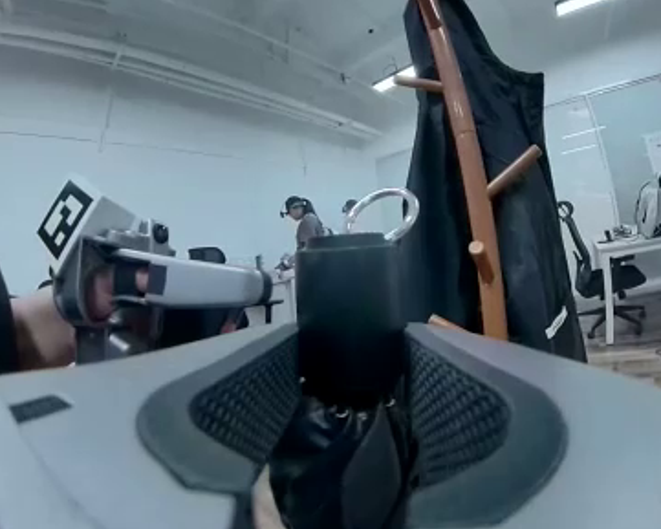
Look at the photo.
Query: Okay, pixel (359,182) versus pixel (281,118): which one's closer to the camera?
Result: pixel (281,118)
Query: Okay, pixel (207,196) versus pixel (374,149): which one's closer to the camera?
Result: pixel (207,196)
Query: Okay, pixel (308,253) versus pixel (335,180): which one's closer to the camera?
Result: pixel (308,253)
Query: How far from the camera would you say pixel (229,72) is?
Result: approx. 2.47 m
Query: Straight-line distance, pixel (281,118) to pixel (229,72)?
Result: approx. 0.93 m
